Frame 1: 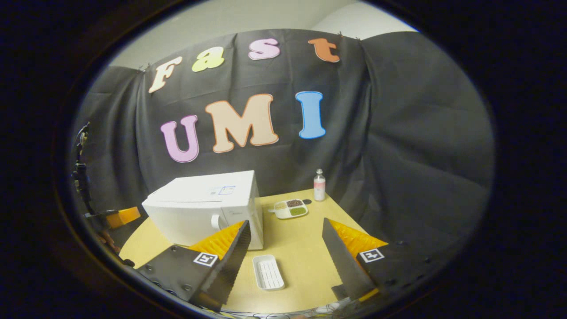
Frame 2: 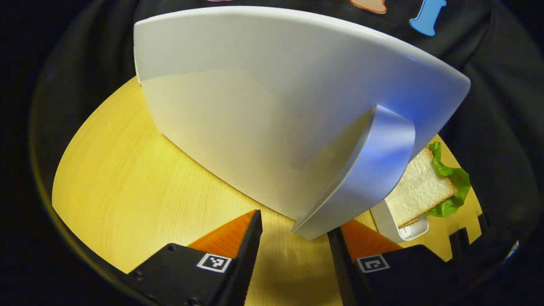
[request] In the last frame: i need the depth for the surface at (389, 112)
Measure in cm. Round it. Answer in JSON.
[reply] {"estimate_cm": 6}
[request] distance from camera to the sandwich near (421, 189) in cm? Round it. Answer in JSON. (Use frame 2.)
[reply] {"estimate_cm": 17}
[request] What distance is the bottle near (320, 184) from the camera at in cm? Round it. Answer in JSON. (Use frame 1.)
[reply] {"estimate_cm": 68}
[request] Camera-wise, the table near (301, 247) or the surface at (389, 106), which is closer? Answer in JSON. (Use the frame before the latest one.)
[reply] {"estimate": "table near (301, 247)"}
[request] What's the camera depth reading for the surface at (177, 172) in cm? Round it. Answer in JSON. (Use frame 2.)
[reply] {"estimate_cm": 26}
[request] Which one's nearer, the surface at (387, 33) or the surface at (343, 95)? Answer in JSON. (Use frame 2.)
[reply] {"estimate": "surface at (343, 95)"}
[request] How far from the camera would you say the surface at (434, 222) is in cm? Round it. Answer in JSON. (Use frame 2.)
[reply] {"estimate_cm": 21}
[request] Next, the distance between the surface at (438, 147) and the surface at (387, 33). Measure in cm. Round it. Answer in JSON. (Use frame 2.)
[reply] {"estimate_cm": 53}
